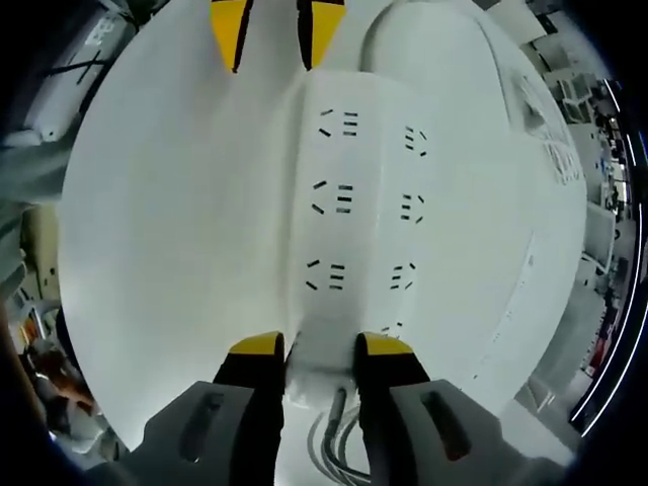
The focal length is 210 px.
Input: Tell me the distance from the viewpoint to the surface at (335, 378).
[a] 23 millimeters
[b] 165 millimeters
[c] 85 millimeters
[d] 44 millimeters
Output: [c]
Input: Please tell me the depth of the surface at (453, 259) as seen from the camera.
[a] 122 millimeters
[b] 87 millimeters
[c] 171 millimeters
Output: [c]
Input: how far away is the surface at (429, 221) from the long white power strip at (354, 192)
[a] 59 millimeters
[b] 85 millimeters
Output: [b]
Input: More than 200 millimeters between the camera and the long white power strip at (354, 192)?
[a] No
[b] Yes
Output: [a]
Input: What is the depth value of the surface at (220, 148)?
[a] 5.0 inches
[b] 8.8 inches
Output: [a]
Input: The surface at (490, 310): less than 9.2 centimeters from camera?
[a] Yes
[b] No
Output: [b]
